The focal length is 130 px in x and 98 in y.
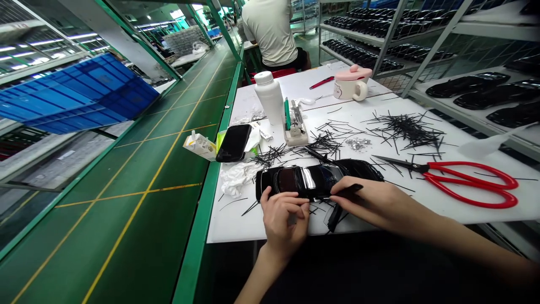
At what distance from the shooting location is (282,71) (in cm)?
152.1

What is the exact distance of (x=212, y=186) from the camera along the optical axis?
366mm

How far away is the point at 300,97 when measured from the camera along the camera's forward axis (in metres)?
0.536

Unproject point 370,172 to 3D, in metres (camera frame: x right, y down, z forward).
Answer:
(0.179, 0.051, 0.251)

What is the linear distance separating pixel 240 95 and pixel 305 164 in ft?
2.139

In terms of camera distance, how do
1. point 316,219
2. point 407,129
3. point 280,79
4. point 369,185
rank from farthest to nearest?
point 280,79
point 407,129
point 316,219
point 369,185

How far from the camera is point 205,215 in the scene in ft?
1.032

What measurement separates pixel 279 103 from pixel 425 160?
0.372m

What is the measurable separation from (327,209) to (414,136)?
0.300 metres

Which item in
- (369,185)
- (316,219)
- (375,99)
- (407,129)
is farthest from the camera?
(375,99)

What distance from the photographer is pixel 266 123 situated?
0.481 meters

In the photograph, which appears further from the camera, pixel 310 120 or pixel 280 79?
pixel 280 79

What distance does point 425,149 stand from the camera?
284 mm

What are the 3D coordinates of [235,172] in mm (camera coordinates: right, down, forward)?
(-99, 68, 327)

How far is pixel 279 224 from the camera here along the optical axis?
0.182 metres

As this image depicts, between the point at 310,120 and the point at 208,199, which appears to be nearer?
the point at 208,199

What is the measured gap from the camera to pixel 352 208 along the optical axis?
0.572 ft

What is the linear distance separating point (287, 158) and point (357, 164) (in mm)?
156

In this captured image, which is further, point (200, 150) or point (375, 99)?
point (375, 99)

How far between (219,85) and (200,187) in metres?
0.922

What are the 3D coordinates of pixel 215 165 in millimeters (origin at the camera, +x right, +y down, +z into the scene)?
(-189, 55, 420)

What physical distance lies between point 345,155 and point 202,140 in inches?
14.71

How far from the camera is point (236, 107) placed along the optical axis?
63.1cm
